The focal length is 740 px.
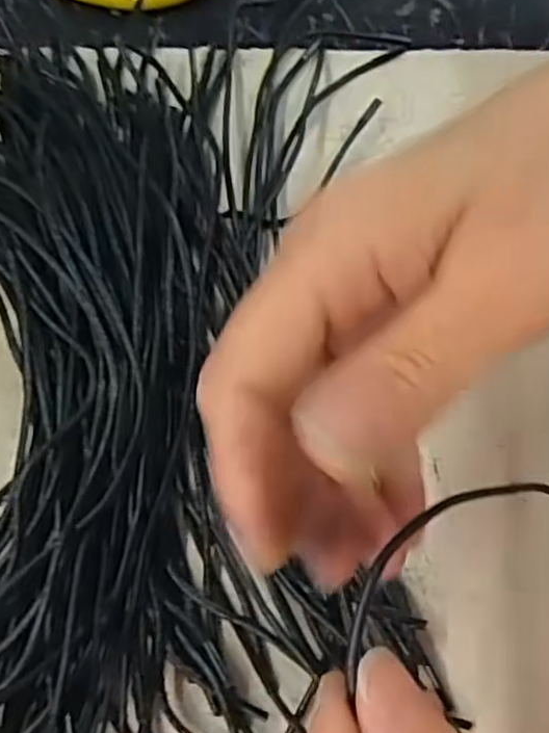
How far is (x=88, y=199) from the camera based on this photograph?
0.295 meters

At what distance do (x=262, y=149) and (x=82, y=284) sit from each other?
0.304 ft

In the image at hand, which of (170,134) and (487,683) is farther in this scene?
(170,134)

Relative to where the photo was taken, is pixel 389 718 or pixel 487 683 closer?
pixel 389 718

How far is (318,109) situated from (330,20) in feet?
0.265

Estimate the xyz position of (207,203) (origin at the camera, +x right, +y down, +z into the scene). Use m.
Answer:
(-0.024, -0.062, 0.302)

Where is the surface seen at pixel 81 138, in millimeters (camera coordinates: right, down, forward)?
(-73, -87, 309)

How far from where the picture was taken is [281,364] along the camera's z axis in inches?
5.96

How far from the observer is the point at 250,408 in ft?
0.499

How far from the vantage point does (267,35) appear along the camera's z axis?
375 millimetres

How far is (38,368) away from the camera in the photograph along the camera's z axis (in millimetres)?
274

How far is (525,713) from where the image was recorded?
0.224 metres

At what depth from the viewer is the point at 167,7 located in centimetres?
38.5

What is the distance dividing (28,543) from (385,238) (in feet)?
0.544

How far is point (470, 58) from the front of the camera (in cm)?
32.5

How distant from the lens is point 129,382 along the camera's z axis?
0.264 m

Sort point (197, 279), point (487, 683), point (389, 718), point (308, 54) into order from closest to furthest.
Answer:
point (389, 718) → point (487, 683) → point (197, 279) → point (308, 54)

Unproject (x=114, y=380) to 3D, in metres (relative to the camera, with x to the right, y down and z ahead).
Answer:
(-0.053, 0.006, 0.264)

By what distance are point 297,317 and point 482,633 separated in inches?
5.82

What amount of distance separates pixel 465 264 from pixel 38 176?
8.25 inches

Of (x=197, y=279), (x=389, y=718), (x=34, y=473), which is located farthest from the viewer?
(x=197, y=279)

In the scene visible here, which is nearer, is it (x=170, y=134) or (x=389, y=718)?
(x=389, y=718)

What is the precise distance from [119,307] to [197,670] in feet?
0.423
